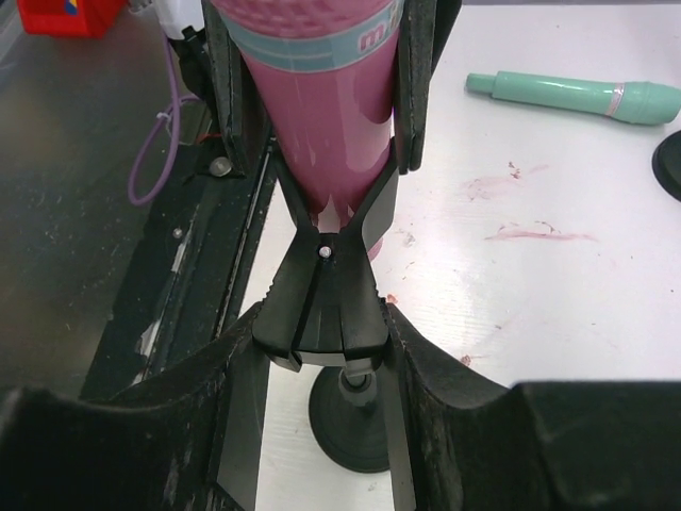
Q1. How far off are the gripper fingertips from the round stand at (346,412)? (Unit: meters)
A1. 0.262

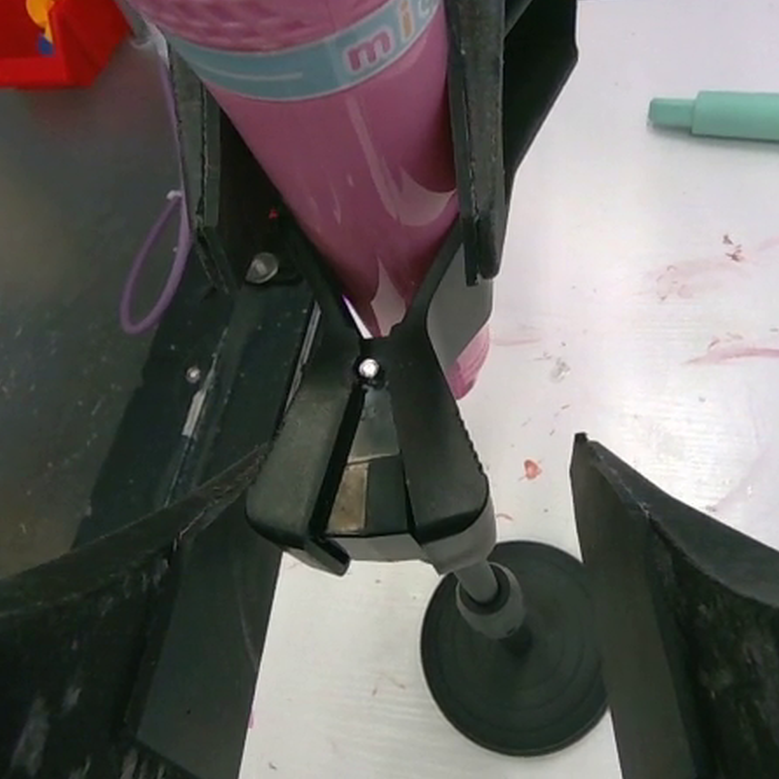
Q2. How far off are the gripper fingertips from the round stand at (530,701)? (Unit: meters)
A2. 0.261

